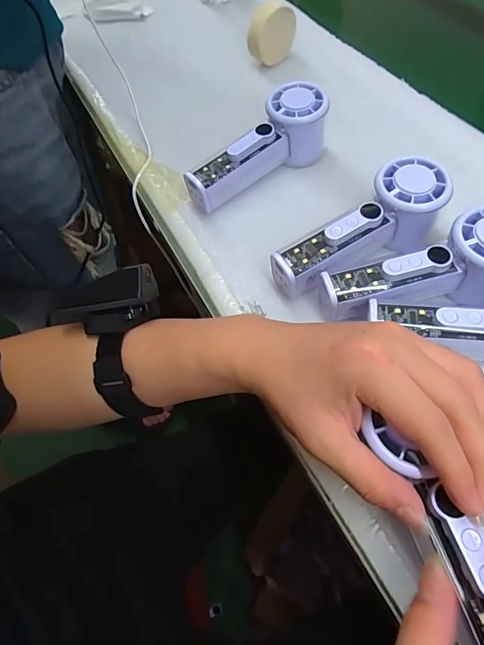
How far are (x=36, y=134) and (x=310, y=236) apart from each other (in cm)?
33.1

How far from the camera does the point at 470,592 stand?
0.665 feet

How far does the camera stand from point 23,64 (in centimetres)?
40.3

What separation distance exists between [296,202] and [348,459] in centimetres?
26.1

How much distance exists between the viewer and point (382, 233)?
1.018 ft

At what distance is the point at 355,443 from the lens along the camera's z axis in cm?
21.5

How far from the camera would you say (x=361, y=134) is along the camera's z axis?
48.3 centimetres

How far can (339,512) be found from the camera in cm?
26.0

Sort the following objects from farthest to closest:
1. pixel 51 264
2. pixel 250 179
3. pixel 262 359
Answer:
pixel 51 264 > pixel 250 179 > pixel 262 359

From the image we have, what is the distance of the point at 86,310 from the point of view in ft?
0.991

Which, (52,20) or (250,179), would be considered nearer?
(250,179)

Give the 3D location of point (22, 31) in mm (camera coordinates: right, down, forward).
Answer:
(-213, -286, 389)

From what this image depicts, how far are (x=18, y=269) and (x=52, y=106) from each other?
204 mm

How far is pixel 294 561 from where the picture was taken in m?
0.779

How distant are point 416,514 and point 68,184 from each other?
0.490m

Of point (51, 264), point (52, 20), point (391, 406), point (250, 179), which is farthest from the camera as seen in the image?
point (51, 264)

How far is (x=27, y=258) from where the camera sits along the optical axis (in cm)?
51.8

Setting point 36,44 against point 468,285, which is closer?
point 468,285

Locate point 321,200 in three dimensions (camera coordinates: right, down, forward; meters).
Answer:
(0.081, -0.125, 0.400)

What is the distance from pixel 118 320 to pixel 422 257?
0.724 feet

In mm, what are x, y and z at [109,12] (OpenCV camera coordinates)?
(-189, -446, 560)

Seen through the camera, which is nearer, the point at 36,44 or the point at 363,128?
the point at 36,44

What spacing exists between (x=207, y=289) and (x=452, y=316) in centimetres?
18.3
